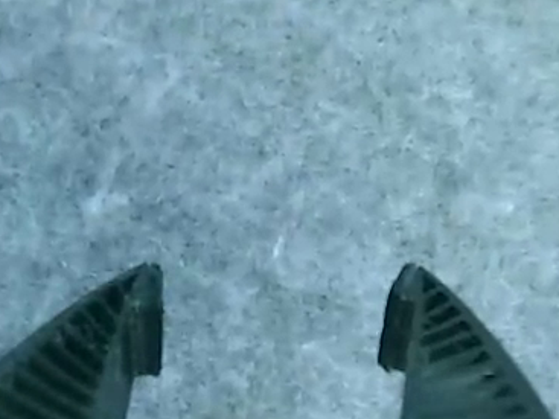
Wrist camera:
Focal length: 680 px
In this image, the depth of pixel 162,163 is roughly 0.140 meters.
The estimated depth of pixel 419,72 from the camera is 0.146 meters.
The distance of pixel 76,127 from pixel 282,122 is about 0.043 meters.
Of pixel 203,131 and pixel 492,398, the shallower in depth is pixel 492,398.
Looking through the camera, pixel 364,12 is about 0.145 meters away.
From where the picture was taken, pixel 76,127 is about 0.139 meters away.
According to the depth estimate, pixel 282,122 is 0.143 meters from the camera.
